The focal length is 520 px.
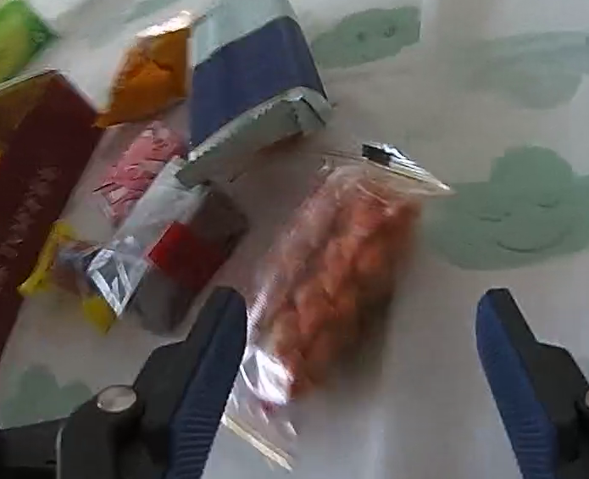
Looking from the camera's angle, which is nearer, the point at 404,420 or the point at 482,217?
the point at 404,420

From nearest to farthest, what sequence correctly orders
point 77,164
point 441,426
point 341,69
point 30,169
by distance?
1. point 441,426
2. point 341,69
3. point 30,169
4. point 77,164

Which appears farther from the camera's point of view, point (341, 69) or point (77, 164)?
point (77, 164)

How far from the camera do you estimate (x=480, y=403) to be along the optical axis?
0.13 meters

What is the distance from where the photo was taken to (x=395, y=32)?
9.01 inches

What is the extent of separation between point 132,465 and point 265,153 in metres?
0.17

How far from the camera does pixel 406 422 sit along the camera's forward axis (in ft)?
0.46

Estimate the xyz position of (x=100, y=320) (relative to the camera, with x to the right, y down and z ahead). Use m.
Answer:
(-0.085, 0.037, 0.215)

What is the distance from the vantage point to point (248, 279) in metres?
0.19

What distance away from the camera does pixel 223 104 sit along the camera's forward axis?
0.20 meters

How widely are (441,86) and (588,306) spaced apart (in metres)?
0.11

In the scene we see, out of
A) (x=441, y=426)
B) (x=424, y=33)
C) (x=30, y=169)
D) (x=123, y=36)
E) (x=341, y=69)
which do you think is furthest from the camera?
(x=123, y=36)

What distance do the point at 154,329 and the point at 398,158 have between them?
0.11 m

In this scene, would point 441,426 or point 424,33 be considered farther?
point 424,33

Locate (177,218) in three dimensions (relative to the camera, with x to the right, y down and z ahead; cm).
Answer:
(-4.3, -0.7, 18.9)

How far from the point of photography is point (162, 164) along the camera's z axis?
0.719 ft

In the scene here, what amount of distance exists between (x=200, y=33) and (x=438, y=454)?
0.718 ft

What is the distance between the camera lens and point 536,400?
0.08 meters

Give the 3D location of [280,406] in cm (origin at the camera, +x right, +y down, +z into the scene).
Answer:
(-0.5, 5.3, 16.1)

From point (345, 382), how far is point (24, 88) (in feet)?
0.91

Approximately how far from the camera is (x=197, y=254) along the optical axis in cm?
19.4

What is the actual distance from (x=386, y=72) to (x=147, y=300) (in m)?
0.14

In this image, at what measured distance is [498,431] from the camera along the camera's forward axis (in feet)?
0.41
